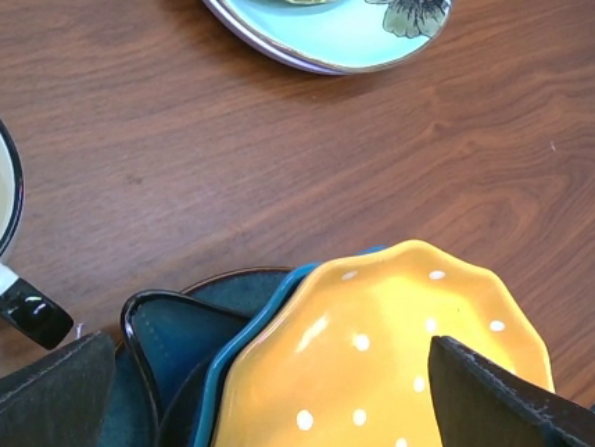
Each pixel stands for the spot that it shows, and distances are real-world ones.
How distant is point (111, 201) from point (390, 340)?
0.521 feet

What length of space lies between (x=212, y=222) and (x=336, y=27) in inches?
5.95

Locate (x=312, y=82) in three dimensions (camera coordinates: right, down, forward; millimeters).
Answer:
(10, -92, 362)

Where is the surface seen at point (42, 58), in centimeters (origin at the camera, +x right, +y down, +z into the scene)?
(-13.2, -8.5, 28.3)

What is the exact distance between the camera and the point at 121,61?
0.303 m

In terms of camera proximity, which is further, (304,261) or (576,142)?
(576,142)

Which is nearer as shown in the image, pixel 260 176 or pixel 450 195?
pixel 260 176

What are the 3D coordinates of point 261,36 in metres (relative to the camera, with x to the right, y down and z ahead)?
(-0.021, -0.106, 0.316)

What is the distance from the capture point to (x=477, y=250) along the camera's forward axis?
40.1 cm

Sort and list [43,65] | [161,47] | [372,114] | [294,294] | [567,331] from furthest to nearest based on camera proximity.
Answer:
1. [567,331]
2. [372,114]
3. [161,47]
4. [43,65]
5. [294,294]

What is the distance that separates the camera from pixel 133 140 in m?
0.296

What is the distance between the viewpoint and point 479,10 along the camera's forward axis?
460 millimetres

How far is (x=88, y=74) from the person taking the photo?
0.293 metres

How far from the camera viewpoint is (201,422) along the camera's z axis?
19.2cm

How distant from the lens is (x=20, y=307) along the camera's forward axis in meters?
0.188

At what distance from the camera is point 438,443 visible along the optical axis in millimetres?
244

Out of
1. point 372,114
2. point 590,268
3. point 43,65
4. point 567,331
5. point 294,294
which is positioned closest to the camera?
point 294,294

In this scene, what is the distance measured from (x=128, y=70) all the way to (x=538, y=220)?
13.08 inches

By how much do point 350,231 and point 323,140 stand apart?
0.061m

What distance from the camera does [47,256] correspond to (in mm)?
263

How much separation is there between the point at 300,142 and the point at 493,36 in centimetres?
22.5

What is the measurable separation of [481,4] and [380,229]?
23.6 cm

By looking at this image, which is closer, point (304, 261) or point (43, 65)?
point (43, 65)
